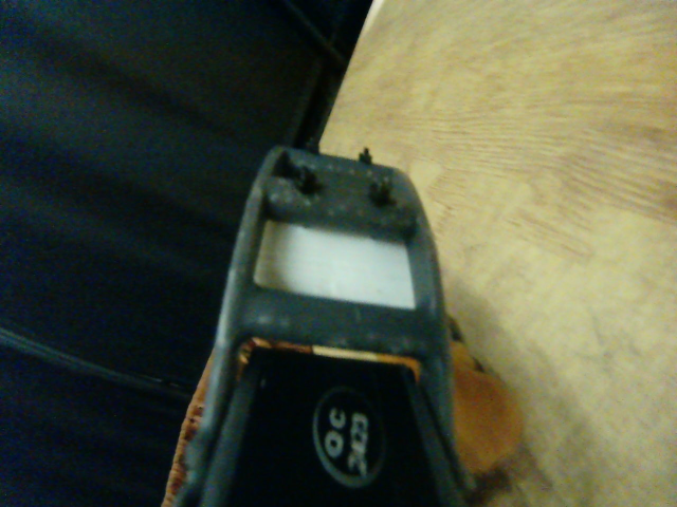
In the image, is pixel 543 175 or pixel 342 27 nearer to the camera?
pixel 543 175

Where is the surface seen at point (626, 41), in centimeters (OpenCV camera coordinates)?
(12.4, -7.0, 11.2)

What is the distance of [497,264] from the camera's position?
0.131 meters

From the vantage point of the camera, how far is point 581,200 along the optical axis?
108 mm

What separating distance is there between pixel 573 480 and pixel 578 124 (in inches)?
4.76

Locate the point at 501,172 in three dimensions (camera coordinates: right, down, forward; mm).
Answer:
(96, -26, 150)

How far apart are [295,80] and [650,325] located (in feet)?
2.559

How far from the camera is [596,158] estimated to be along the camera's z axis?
0.109m

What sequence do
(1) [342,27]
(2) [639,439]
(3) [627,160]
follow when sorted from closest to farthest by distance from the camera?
(2) [639,439]
(3) [627,160]
(1) [342,27]

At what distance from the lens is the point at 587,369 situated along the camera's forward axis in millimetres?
87

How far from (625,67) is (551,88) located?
0.031 metres

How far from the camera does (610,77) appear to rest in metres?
0.114

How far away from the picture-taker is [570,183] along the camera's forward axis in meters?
0.115

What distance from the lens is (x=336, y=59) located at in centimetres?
74.7

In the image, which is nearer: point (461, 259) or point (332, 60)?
point (461, 259)

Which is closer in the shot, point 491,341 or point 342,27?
point 491,341

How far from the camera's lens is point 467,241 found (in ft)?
0.504

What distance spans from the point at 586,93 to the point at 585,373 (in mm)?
106

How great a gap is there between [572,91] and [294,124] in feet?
2.233

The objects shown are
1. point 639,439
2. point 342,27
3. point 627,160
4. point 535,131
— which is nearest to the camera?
point 639,439

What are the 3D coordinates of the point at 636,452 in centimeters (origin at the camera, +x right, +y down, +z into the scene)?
(8.1, 5.4, 7.0)

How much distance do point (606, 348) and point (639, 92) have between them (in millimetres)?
87

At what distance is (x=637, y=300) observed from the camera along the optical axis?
83mm
